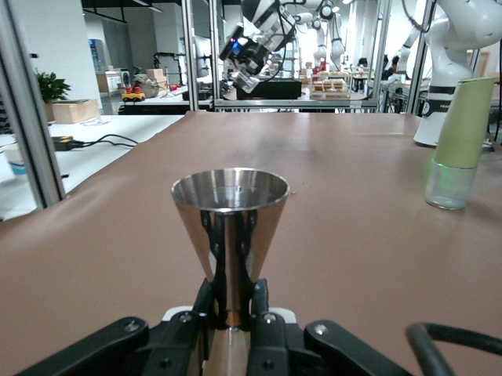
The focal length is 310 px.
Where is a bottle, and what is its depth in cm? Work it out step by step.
Pixel: (462, 133)
Endpoints: (441, 208), (478, 77)
Apparent size = sqrt((478 - 441)**2 + (208 - 77)**2) = 136 px
Physical size ~ 23.6 cm
Depth = focal length * physical size / apparent size = 310 * 23.6 / 136 = 53.8 cm
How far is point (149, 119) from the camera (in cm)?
157.6
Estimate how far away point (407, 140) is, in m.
1.08
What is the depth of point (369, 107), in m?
2.21
